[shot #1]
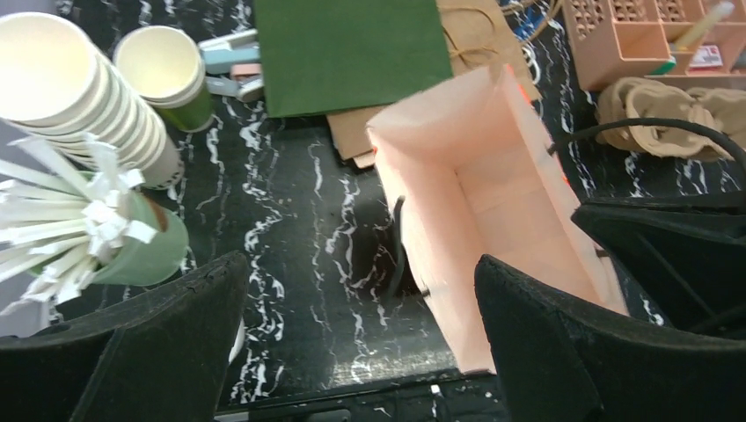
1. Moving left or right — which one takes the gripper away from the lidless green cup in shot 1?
right
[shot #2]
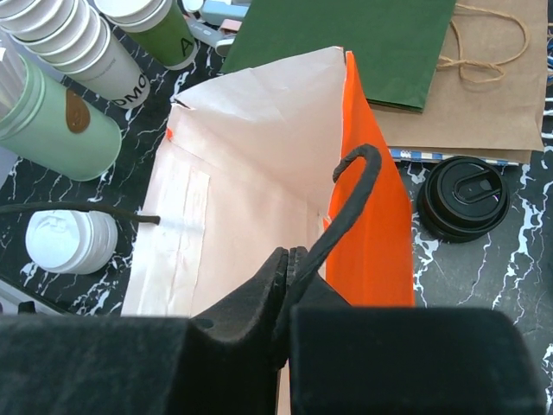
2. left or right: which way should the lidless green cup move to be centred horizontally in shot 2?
right
